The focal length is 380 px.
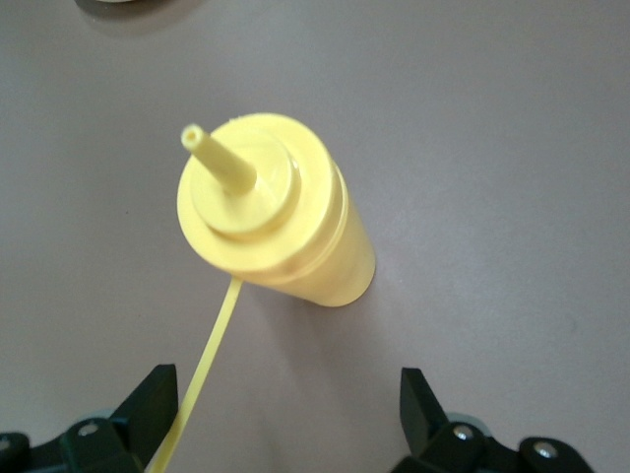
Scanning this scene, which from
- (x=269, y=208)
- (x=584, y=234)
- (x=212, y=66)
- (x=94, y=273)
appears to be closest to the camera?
(x=269, y=208)

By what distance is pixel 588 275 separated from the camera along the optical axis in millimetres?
252

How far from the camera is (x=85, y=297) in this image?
1.106 ft

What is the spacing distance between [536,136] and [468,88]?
0.065 metres

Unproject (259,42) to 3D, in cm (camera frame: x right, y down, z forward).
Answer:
(-5.5, -18.5, 35.9)

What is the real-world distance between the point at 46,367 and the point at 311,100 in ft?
1.077

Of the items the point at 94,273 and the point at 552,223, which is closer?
the point at 552,223

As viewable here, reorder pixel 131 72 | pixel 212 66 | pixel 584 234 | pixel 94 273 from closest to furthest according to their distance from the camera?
pixel 584 234, pixel 94 273, pixel 212 66, pixel 131 72

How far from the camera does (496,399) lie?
247 mm

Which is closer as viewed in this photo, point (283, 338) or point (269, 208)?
point (269, 208)

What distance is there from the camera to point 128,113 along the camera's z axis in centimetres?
37.6

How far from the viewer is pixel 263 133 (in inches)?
5.34

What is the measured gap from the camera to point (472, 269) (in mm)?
270

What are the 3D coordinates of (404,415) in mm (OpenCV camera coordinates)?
(32, 66, 141)

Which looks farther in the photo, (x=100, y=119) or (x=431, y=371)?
(x=100, y=119)

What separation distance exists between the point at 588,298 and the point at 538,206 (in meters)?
0.069

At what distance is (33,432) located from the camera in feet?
1.041

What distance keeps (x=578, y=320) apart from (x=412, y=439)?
18.4 cm

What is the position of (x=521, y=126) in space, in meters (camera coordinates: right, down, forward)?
(0.154, -0.084, 0.285)

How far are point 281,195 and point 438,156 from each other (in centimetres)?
20.5

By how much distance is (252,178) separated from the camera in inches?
4.97

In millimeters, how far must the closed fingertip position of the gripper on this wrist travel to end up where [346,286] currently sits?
67

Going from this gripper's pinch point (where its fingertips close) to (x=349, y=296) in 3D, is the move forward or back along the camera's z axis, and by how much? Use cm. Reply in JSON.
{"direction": "forward", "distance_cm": 8.8}

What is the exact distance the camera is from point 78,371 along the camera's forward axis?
321 millimetres

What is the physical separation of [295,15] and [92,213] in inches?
10.57

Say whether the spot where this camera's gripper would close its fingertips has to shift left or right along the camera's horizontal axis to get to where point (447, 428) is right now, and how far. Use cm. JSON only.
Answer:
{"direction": "right", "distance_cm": 4.8}

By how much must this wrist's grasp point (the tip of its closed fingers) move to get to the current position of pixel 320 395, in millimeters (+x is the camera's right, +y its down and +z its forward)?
(13, 53, 109)
